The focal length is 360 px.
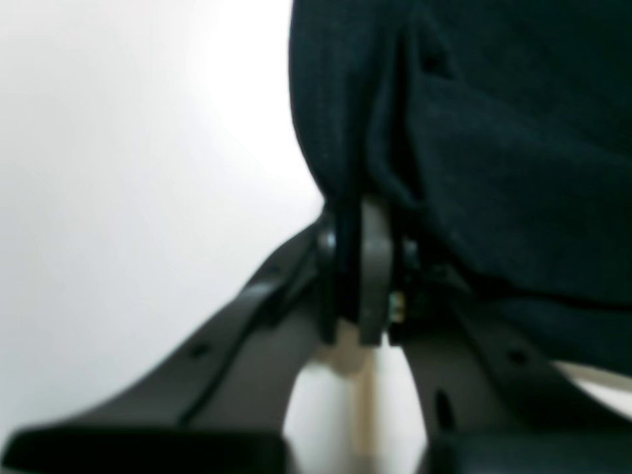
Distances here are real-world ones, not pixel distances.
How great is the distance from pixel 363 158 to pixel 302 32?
0.05 meters

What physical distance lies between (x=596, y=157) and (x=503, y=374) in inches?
4.99

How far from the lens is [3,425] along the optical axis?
11.4cm

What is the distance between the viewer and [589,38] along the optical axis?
14.3cm

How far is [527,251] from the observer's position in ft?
0.42

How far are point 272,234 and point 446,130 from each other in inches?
2.87

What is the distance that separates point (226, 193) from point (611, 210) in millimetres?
150

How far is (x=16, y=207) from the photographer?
4.55 inches

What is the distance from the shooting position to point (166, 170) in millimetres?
121

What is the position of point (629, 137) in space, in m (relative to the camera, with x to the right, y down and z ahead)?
(0.138, -0.044, 0.142)

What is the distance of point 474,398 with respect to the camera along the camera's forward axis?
0.06 m

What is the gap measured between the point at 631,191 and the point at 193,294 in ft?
0.56

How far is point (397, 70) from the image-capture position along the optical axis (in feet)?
0.42

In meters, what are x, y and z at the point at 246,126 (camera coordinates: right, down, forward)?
(-0.023, -0.037, 0.124)

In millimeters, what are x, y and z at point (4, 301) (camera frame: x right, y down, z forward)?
(-91, 19, 115)

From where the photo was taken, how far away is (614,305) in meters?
0.13

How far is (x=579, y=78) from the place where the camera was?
142 mm

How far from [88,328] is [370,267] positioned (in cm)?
8.8
